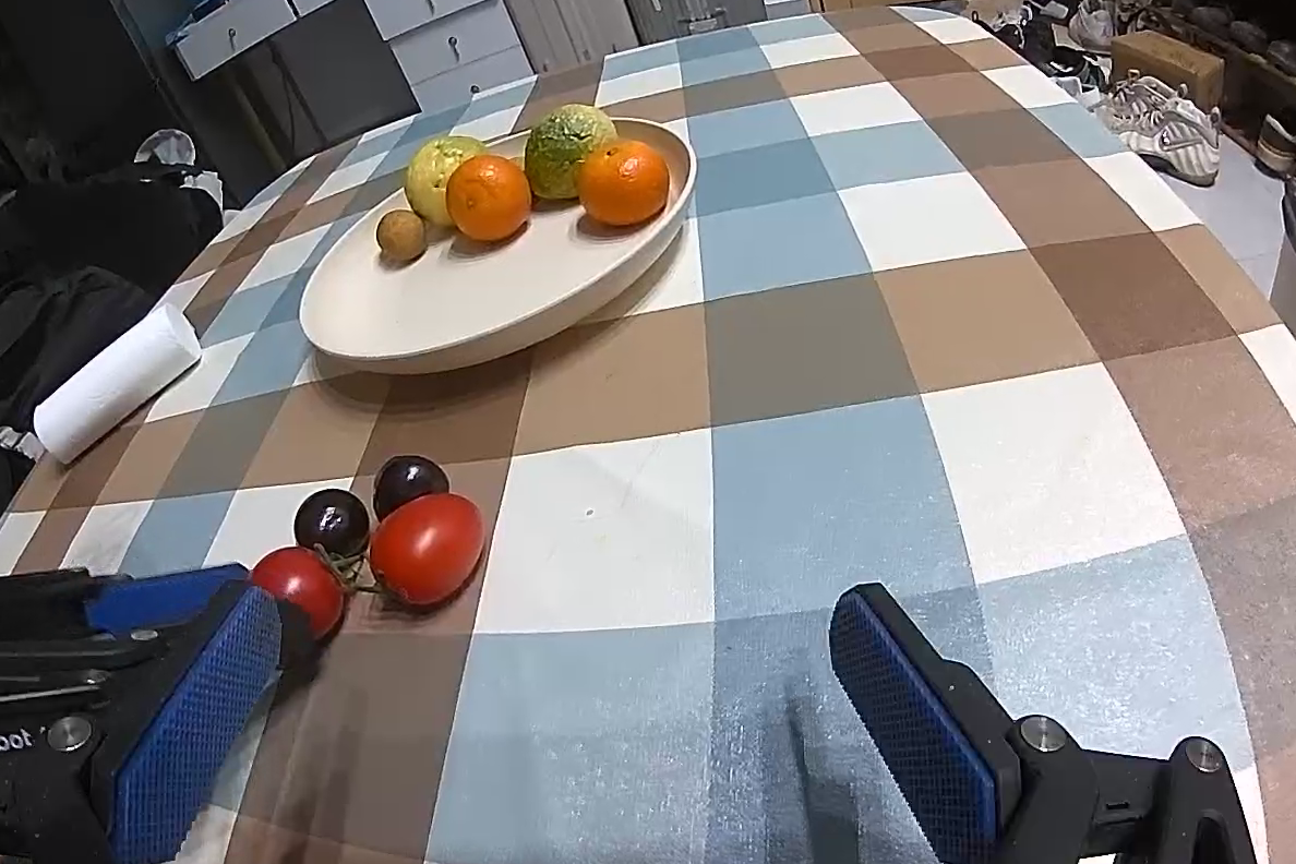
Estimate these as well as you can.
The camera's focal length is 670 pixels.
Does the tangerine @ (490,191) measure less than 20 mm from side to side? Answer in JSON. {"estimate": false}
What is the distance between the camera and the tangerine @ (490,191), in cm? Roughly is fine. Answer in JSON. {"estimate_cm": 30}
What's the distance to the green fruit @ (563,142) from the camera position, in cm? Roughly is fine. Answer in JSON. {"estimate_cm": 30}
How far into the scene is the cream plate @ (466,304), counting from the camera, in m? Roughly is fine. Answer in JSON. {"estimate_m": 0.29}
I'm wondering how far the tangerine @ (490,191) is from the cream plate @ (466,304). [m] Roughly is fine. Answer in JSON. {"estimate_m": 0.06}
